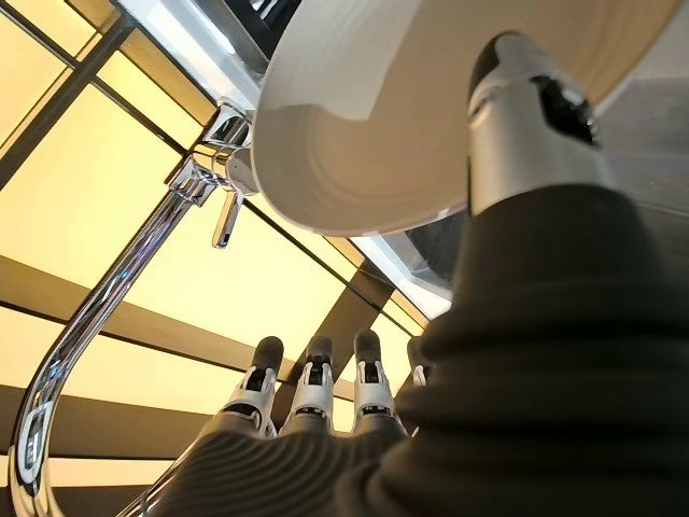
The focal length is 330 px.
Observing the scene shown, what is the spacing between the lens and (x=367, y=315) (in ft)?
2.15

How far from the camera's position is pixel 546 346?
1.77 inches

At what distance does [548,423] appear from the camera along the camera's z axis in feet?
0.14

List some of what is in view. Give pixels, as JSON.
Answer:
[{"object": "tap", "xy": [130, 280]}]

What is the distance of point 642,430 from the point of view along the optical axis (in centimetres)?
3.8

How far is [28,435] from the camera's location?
25.8 cm
